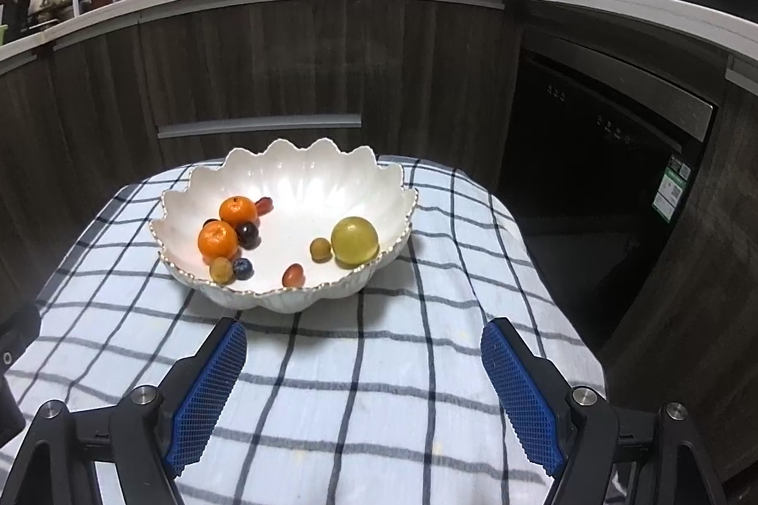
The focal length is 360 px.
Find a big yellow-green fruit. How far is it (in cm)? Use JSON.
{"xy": [353, 238], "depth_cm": 34.7}
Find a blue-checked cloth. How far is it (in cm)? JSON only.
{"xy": [363, 450], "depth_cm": 21.6}
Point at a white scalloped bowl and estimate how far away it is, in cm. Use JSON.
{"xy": [317, 185], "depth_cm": 47.3}
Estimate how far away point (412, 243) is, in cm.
40.8
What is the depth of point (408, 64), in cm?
83.8
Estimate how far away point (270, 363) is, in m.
0.28
